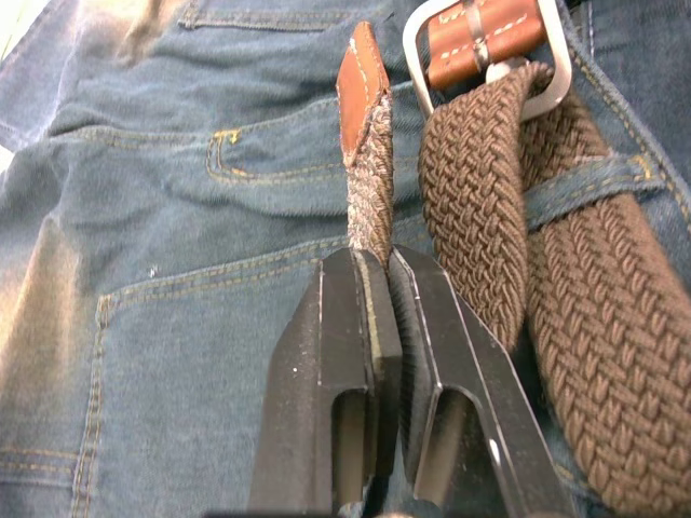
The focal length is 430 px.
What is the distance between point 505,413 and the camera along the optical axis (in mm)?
57

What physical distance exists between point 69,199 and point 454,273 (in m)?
0.224

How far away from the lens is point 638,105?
0.402ft

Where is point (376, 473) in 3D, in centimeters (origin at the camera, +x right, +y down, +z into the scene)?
(0.6, 3.6, 7.0)

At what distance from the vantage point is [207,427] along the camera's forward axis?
0.165 m

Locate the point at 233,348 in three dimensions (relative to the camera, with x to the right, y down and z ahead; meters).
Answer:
(-0.044, 0.037, 0.172)

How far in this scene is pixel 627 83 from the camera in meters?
0.125

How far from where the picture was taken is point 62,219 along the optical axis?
0.771ft

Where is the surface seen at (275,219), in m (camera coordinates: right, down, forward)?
(-0.028, -0.015, 0.178)

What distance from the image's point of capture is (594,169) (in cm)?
11.0

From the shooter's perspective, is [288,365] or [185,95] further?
[185,95]

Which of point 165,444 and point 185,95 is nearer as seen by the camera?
point 165,444

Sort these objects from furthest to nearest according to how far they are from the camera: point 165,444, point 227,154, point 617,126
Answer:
1. point 227,154
2. point 165,444
3. point 617,126

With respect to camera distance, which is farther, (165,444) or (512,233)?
(165,444)

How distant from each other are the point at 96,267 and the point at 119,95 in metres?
0.110

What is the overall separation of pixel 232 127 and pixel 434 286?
0.172m

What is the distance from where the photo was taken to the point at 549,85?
114 mm

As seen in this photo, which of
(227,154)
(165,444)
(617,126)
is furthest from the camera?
(227,154)

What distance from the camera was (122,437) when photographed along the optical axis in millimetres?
185

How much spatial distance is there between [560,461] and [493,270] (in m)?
0.045

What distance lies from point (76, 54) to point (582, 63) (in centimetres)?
34.0

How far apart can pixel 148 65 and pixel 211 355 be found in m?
0.200

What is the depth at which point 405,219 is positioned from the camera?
15.4cm
